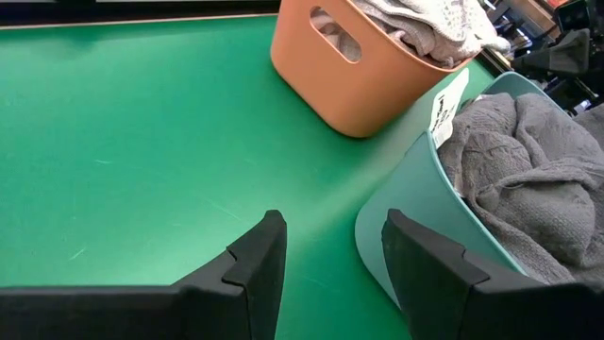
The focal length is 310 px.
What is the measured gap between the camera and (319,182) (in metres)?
0.287

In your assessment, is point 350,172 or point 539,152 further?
point 350,172

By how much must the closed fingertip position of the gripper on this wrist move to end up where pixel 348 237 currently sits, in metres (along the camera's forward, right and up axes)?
(0.158, 0.028, -0.037)

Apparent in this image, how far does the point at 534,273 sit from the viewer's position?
164 mm

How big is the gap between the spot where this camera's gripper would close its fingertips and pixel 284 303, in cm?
13.0

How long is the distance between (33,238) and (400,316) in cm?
25.7

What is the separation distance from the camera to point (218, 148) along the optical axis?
26.0 centimetres

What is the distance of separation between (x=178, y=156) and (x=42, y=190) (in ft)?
0.282

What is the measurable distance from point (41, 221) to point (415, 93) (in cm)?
28.8

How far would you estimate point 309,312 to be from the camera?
0.715 ft

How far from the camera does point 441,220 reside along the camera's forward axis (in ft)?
0.547

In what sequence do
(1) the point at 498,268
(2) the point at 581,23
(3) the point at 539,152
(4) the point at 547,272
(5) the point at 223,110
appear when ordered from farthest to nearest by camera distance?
(2) the point at 581,23
(5) the point at 223,110
(3) the point at 539,152
(4) the point at 547,272
(1) the point at 498,268

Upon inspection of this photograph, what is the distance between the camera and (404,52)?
232mm

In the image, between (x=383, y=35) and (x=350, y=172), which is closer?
(x=383, y=35)

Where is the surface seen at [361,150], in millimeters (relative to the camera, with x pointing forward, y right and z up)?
(337, 63, 24)

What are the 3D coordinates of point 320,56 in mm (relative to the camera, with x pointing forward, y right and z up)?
(283, 14, 108)

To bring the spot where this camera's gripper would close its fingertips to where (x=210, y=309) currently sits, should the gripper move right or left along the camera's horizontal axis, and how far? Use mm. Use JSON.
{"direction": "left", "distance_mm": 23}

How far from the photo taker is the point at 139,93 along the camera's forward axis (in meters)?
0.256

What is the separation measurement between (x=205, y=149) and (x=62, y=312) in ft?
0.747

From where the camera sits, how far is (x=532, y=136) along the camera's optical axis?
0.803 ft

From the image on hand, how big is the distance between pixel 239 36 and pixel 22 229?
0.910 ft

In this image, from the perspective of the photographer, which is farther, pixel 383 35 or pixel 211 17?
pixel 211 17

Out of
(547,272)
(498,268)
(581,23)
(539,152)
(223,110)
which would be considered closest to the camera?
(498,268)

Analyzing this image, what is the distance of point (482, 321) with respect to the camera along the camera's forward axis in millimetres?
54

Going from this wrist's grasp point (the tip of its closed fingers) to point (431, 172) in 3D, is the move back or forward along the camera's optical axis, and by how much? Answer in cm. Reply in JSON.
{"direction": "forward", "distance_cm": 5.8}

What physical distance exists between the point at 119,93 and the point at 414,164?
0.774ft

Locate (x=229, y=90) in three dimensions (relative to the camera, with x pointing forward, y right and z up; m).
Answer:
(0.302, -0.075, 0.082)
